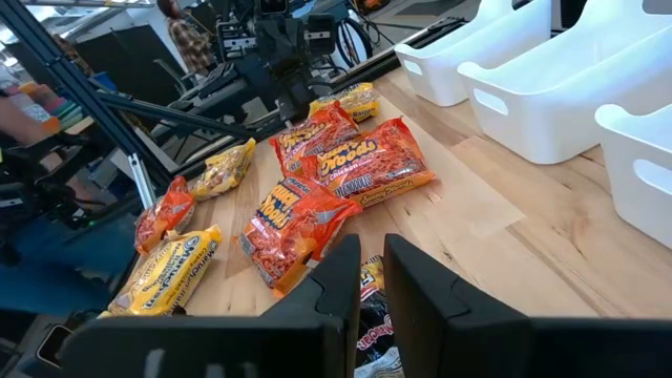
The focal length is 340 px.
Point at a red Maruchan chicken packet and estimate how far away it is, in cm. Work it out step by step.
Position in the image: (290, 231)
Endpoints: (258, 270), (326, 188)
Size in pixels = √((326 − 258)² + (270 − 188)²) = 107 px
Actual size ≈ 10.2 cm
Depth = focal length × actual size / size in pixels = 340 × 10.2 / 107 = 32.4 cm
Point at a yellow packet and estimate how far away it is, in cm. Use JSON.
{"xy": [158, 290], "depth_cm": 37.1}
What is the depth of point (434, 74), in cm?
47.2
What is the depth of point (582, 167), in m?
0.290
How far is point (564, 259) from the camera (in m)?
0.236
